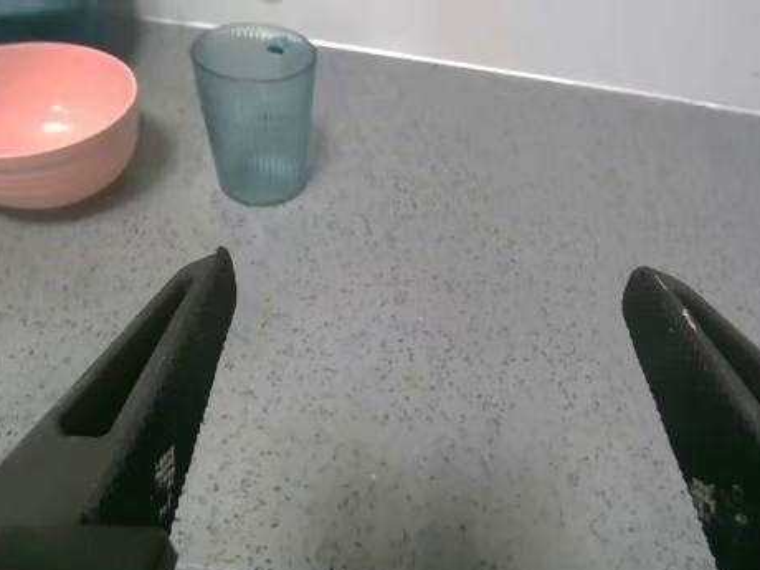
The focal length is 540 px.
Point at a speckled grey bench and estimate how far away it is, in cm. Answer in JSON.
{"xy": [522, 331], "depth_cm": 36.9}
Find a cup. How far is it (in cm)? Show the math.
Location: (253, 113)
Edges: (204, 114), (313, 114)
Apparent size = 313 - 204 = 109 px
True size: about 7.5 cm
Depth = focal length * true size / apparent size = 540 * 7.5 / 109 = 37.2 cm
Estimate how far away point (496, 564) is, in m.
0.27
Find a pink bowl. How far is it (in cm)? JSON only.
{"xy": [14, 121], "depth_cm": 40.9}
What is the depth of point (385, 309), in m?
0.37
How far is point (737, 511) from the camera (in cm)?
8.2
